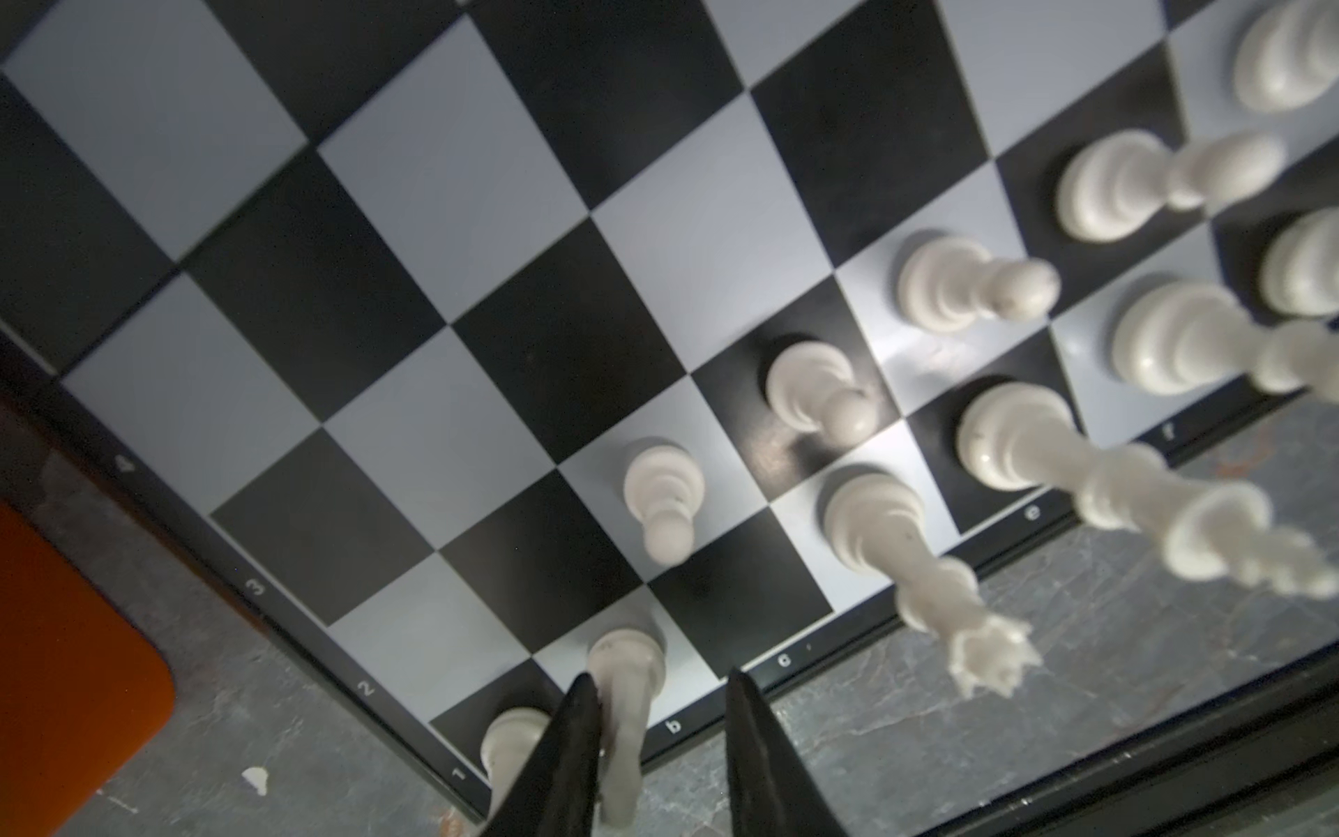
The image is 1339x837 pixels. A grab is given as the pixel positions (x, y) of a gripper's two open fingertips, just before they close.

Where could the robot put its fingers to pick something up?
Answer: [[660, 407], [663, 566]]

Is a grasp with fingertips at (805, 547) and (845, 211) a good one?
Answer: No

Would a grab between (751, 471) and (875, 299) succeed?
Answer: Yes

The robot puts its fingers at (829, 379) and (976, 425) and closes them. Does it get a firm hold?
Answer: No

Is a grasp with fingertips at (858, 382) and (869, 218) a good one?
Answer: No

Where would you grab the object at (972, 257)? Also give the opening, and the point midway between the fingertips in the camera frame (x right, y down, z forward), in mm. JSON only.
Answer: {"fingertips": [[888, 352], [1014, 204]], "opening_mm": 29, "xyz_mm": [49, -23, 80]}

